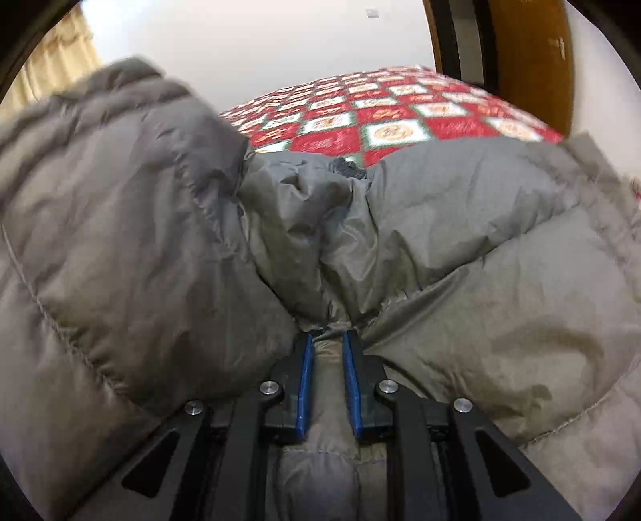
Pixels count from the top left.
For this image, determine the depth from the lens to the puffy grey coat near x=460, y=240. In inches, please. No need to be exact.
4 inches.
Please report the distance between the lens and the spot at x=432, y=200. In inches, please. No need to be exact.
4 inches.
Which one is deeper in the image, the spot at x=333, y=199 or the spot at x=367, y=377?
The spot at x=333, y=199.
